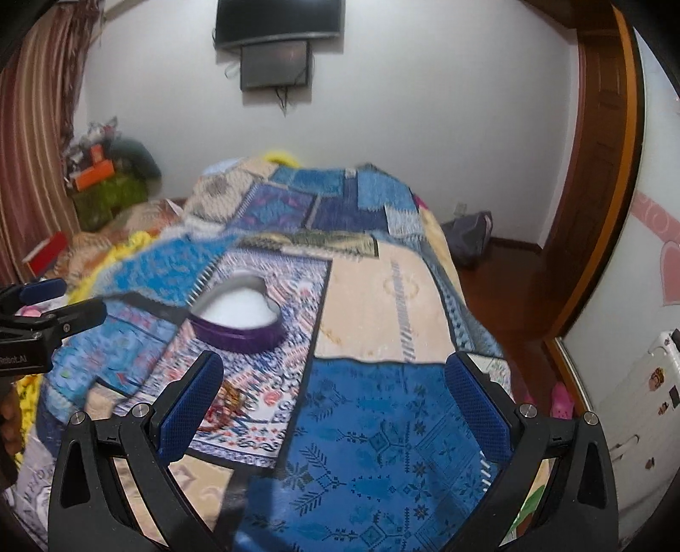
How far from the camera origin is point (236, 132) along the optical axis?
4.449 ft

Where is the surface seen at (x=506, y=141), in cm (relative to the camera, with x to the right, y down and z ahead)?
(116.3, -92.2, 126.7)

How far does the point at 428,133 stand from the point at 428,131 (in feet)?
0.038

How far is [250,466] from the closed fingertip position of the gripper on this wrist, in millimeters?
103

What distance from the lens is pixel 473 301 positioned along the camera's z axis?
1.247 m

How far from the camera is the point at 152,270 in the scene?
35.9 centimetres

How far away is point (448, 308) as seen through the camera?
0.341m

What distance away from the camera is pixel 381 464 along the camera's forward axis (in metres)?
0.151

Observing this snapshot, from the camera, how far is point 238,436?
0.166 meters

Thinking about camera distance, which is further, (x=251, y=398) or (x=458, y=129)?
(x=458, y=129)

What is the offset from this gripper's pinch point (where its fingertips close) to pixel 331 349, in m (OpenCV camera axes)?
(-0.001, 0.036, 0.141)

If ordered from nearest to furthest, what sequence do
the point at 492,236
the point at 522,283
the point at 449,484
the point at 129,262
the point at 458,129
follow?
the point at 449,484
the point at 129,262
the point at 458,129
the point at 522,283
the point at 492,236

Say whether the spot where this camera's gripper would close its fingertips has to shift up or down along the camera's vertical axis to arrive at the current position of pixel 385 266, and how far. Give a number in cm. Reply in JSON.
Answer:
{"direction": "up", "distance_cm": 6.0}

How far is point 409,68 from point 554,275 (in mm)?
1703

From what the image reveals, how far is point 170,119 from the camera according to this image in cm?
125.5

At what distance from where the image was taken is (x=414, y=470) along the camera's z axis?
0.149 m

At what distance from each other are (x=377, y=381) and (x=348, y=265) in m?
0.214

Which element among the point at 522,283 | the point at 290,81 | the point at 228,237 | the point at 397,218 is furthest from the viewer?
the point at 522,283

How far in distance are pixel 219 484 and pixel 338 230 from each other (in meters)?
0.593

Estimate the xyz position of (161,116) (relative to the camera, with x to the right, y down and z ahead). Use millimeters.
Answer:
(-1140, -1104, 1234)

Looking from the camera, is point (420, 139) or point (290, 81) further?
point (420, 139)

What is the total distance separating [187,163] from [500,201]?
2.205m

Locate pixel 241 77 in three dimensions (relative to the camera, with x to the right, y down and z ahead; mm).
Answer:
(-504, -1142, 1081)

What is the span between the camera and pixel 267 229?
608mm

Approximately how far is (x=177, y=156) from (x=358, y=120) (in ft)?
3.986

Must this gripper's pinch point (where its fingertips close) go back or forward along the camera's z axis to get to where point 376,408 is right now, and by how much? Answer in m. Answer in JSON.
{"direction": "forward", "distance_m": 0.067}

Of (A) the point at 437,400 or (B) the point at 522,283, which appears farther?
(B) the point at 522,283
